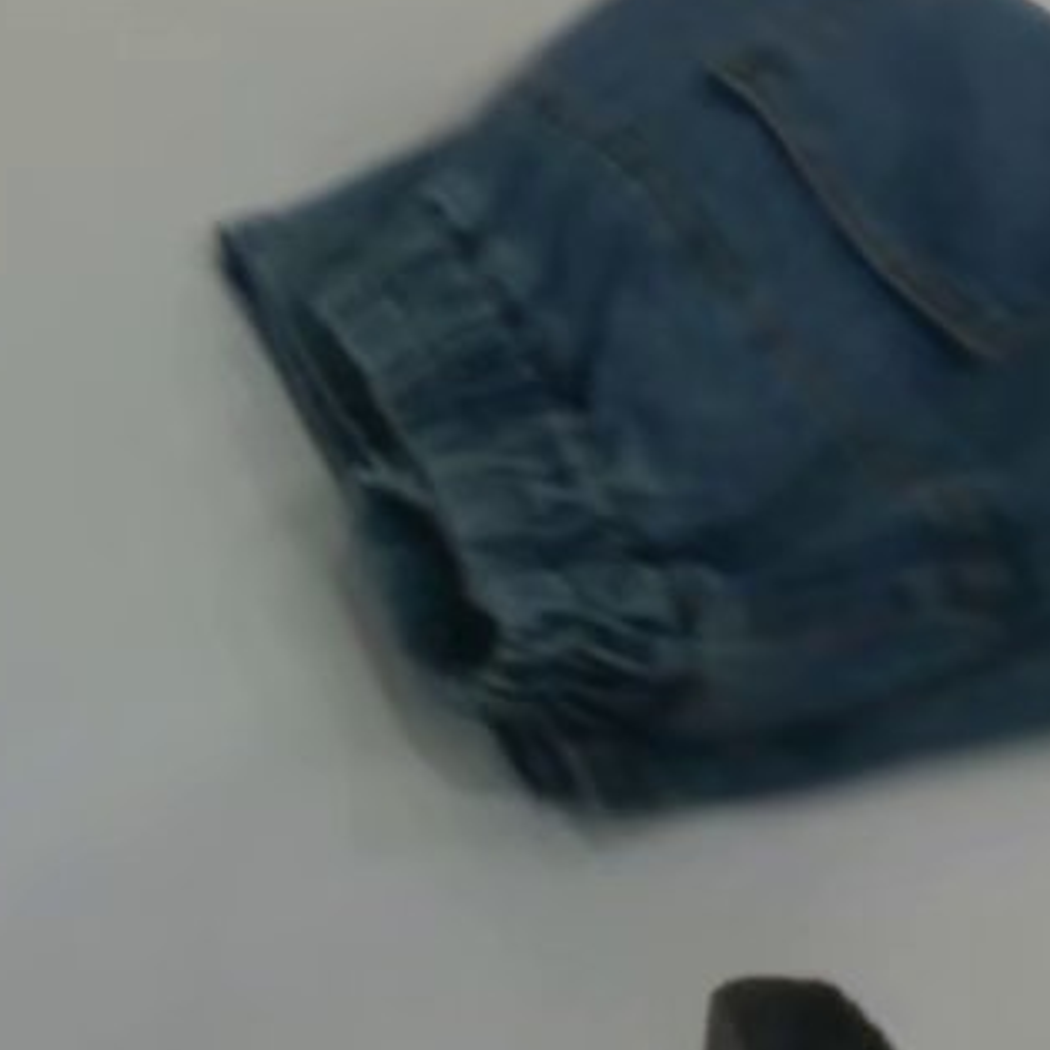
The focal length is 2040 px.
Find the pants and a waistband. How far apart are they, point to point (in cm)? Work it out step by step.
Pants: at (824, 382), depth ~ 51.0 cm
Waistband: at (486, 483), depth ~ 48.7 cm
Difference in the image plane ~ 9.0 cm
Depth difference = 51.0 - 48.7 = 2.3 cm
Distance = sqrt(difference in the image plane**2 + depth difference**2) = sqrt(9.0**2 + 2.3**2) = 9.3 cm
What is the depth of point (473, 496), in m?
0.486
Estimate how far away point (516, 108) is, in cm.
55.3
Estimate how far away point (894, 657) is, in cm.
47.9
